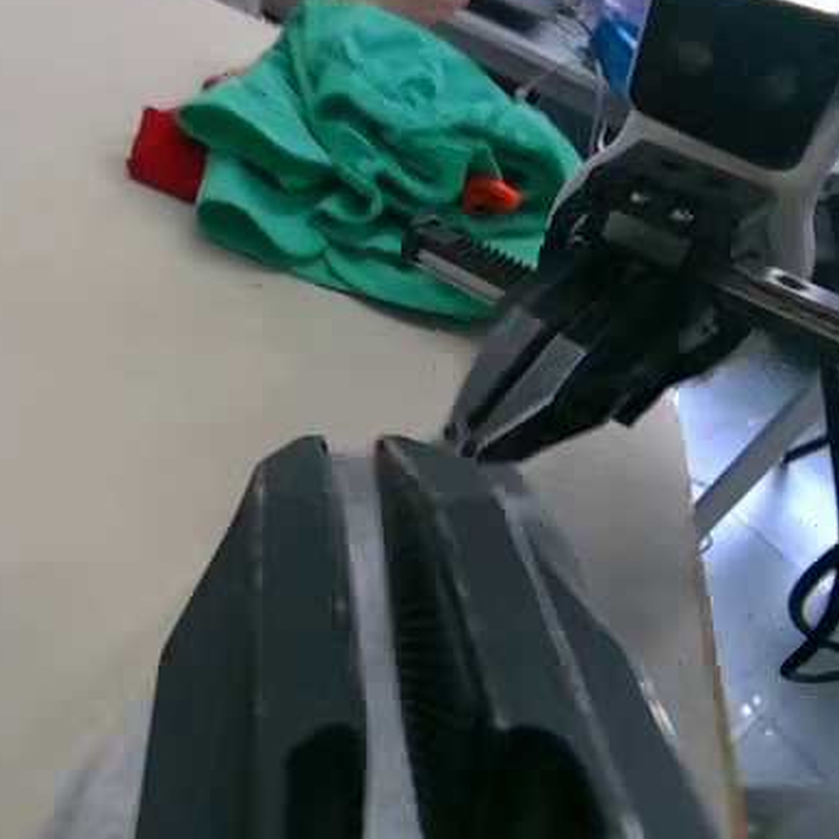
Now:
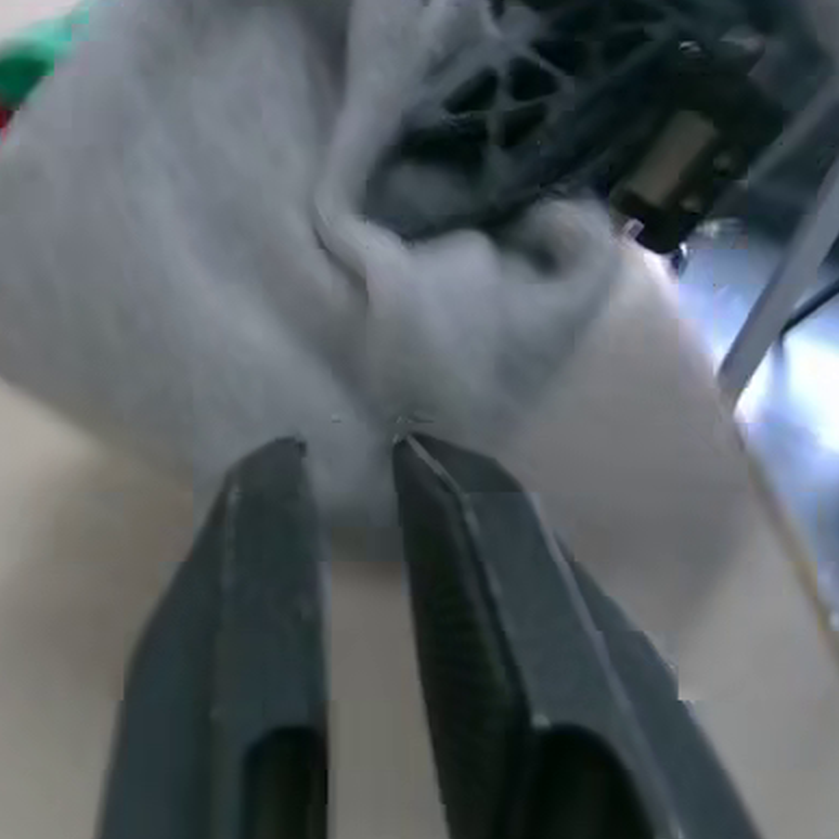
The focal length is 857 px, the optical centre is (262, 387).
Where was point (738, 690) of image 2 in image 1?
hidden
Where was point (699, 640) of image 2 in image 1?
hidden
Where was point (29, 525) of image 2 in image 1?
[198, 467]
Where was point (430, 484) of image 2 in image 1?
on the gripper
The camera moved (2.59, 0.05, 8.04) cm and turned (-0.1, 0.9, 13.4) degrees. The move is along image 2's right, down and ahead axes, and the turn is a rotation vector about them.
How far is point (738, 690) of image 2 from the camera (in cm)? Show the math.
Same point in image 1: hidden, so can't triangulate
Estimated depth ≈ 15.0 cm
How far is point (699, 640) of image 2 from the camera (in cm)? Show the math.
Same point in image 1: hidden, so can't triangulate
Estimated depth ≈ 16.0 cm
